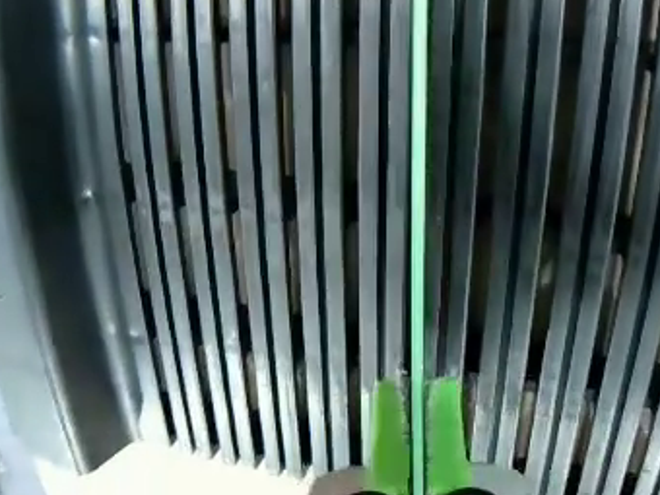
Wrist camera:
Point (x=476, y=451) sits 18.9 cm from the camera.
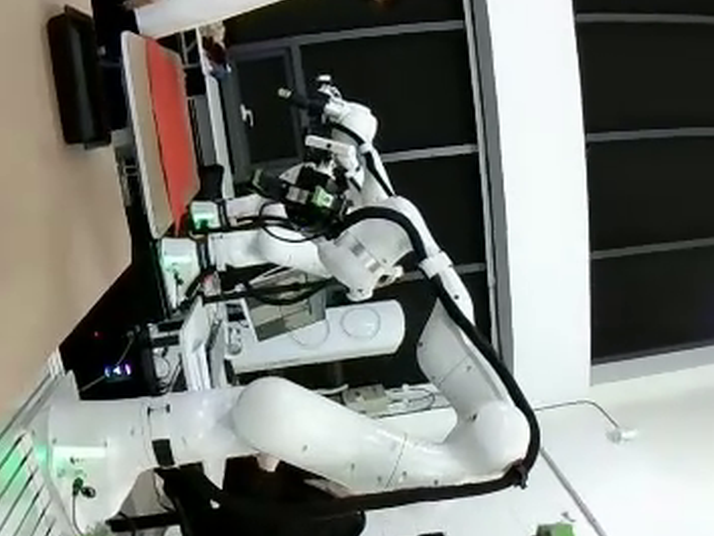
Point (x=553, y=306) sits 532.0 cm from the camera.
